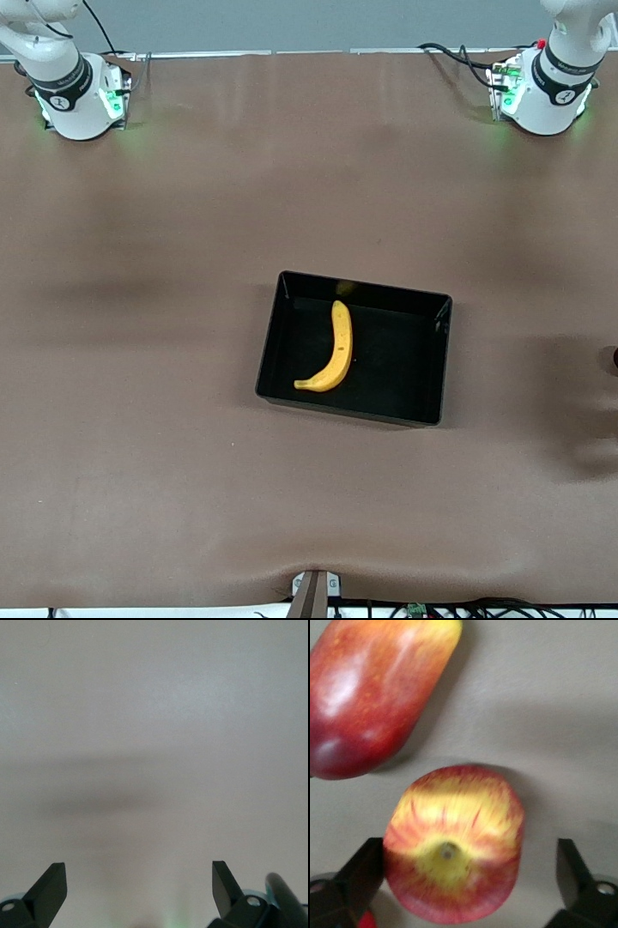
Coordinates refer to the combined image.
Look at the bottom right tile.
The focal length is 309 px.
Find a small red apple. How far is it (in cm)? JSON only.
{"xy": [453, 842], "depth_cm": 13.2}
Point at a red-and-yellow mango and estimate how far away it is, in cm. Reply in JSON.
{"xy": [364, 683], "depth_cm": 14.4}
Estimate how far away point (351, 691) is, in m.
0.144
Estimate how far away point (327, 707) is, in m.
0.145
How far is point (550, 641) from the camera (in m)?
0.179
